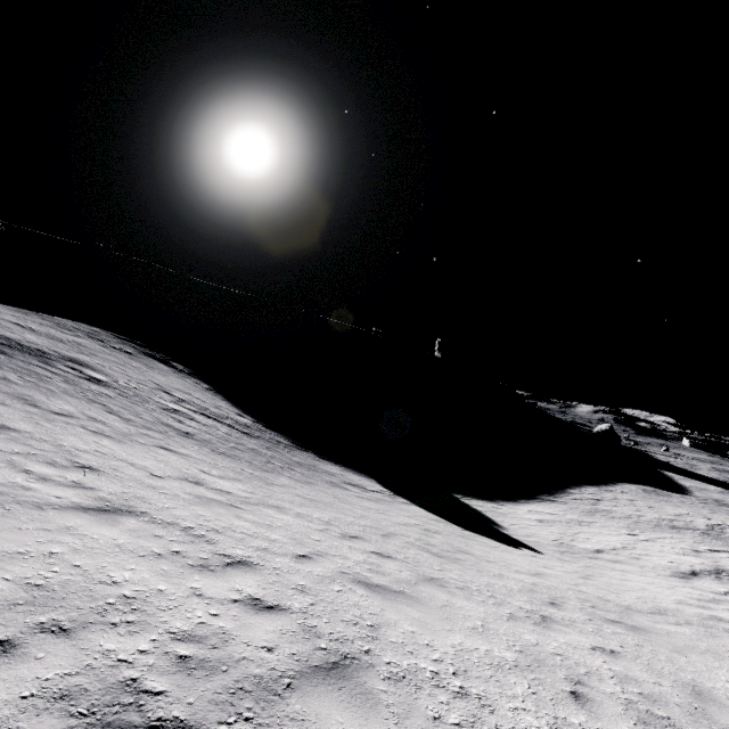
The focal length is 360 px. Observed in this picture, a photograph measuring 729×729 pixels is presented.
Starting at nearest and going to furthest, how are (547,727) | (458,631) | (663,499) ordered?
1. (547,727)
2. (458,631)
3. (663,499)

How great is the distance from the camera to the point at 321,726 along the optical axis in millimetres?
2859

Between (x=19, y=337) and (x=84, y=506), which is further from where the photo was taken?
(x=19, y=337)

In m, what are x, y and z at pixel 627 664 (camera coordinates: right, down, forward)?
(4.13, 4.73, 5.74)

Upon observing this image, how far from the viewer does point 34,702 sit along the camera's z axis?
2312 millimetres

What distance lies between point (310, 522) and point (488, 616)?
168 inches

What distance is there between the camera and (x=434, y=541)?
36.2ft

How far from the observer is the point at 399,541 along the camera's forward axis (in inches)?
383

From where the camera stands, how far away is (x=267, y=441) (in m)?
19.6

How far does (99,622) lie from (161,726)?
120 centimetres

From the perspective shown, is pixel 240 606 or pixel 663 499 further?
pixel 663 499

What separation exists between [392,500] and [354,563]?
10.3 meters

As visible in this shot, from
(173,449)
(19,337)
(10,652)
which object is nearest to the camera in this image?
(10,652)

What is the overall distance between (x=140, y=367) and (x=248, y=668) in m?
24.5

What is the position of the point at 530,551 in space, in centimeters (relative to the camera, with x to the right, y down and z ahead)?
(623, 705, 1371)

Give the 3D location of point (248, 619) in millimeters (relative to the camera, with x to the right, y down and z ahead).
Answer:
(-1239, 2728, 3906)

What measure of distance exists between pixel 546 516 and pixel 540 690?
20210 mm

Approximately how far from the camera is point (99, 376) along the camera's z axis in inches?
673

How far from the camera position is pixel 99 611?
329cm

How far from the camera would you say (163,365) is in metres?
27.3

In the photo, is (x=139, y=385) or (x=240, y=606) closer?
(x=240, y=606)

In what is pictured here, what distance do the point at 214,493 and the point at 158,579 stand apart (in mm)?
4506

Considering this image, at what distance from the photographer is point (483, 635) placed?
5.40 meters
